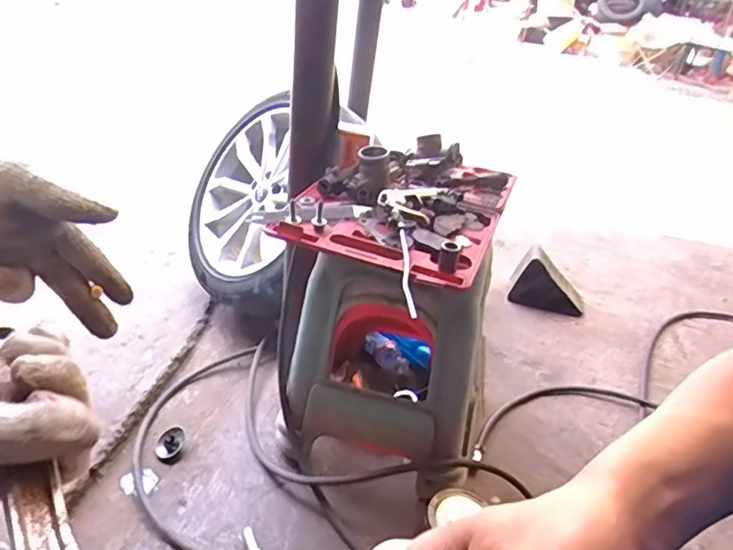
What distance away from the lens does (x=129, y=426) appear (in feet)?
4.186

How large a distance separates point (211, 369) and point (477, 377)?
0.759m

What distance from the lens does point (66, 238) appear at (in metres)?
0.409

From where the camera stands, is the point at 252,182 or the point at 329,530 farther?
the point at 252,182

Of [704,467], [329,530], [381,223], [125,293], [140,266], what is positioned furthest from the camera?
[140,266]

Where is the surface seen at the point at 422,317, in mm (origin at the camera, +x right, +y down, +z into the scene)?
(96, 74, 965)

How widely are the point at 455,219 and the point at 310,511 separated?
616 millimetres

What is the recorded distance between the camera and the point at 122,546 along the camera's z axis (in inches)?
41.05

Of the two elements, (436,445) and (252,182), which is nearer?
(436,445)

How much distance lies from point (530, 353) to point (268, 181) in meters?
0.890

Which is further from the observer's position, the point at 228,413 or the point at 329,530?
the point at 228,413

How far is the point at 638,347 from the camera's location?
1677 millimetres

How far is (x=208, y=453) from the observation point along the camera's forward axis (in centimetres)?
122.3

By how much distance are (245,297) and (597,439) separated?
0.982m

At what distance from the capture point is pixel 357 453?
48.30 inches

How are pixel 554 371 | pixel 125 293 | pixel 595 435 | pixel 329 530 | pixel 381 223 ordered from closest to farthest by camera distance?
pixel 125 293 < pixel 381 223 < pixel 329 530 < pixel 595 435 < pixel 554 371

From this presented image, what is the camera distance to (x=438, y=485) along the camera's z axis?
1083 mm

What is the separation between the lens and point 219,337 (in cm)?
163.3

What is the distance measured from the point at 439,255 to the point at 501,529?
0.622 meters

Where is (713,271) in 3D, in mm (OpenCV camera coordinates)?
(1333, -13, 2148)

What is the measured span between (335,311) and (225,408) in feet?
1.714

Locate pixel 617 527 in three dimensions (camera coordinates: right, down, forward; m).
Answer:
(0.099, 0.099, 0.220)

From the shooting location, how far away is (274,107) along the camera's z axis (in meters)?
1.607
